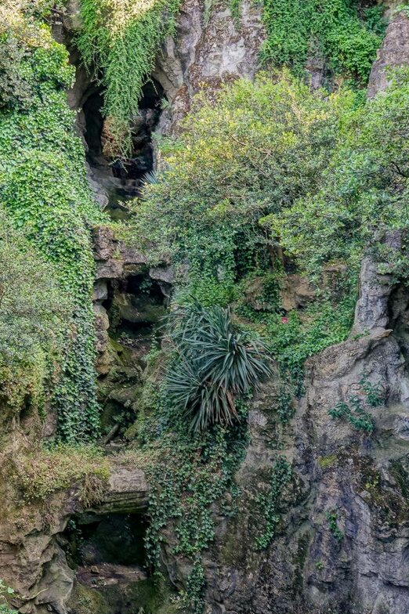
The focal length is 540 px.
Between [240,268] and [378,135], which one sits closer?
[378,135]

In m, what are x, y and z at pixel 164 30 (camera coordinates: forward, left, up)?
(15.60, 1.12, 7.49)

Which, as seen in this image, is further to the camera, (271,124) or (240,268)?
(240,268)

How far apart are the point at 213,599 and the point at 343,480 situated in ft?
10.00

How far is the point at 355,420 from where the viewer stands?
7447 mm

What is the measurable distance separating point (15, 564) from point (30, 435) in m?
2.07

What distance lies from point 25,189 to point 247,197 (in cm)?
521

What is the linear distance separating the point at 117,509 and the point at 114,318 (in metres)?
5.55

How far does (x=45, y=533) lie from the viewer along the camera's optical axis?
8105 millimetres

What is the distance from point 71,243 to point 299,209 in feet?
18.6

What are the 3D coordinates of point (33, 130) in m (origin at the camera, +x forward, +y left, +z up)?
(13.01, 4.05, 4.12)

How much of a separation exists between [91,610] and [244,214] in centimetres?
728

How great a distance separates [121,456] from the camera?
32.0 feet

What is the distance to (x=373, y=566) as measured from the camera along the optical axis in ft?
22.5

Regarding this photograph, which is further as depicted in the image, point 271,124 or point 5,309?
point 271,124

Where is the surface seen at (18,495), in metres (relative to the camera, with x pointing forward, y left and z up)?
(7.77, 2.83, -2.87)

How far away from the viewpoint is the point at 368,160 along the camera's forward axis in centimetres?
697

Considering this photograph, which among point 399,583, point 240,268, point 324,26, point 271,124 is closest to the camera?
point 399,583

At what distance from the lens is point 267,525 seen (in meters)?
8.20

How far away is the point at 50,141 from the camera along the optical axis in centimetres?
1323

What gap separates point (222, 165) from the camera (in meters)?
9.87

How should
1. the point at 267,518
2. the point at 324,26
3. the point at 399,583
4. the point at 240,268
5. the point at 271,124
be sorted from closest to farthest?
the point at 399,583 < the point at 267,518 < the point at 271,124 < the point at 240,268 < the point at 324,26

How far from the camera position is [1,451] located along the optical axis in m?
7.61
